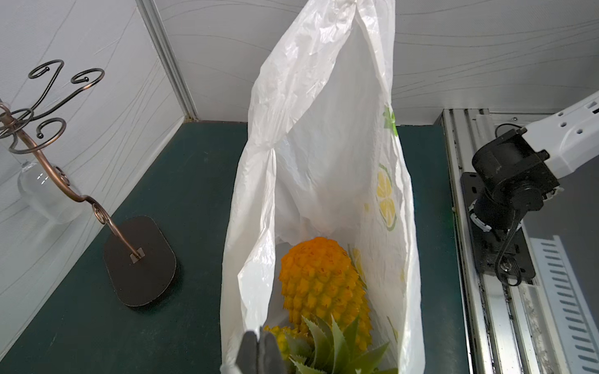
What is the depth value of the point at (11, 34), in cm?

40.1cm

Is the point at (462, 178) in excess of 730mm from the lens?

no

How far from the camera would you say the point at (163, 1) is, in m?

0.656m

